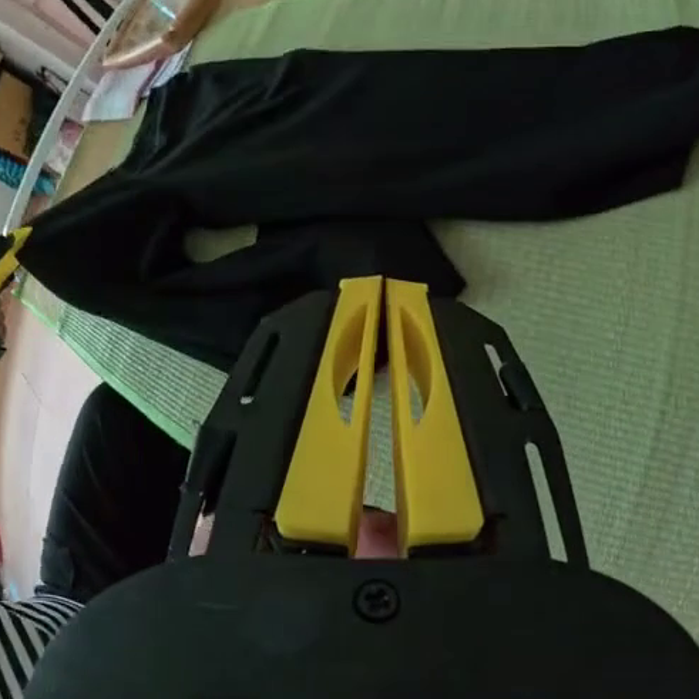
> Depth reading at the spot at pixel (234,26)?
76.5 centimeters
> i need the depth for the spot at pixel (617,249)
37.1 centimeters
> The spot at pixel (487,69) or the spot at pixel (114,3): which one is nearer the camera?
the spot at pixel (487,69)
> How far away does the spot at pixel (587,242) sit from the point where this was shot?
39.0 centimeters
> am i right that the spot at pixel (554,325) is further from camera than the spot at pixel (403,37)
no
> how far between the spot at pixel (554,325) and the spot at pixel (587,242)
10.3 centimeters
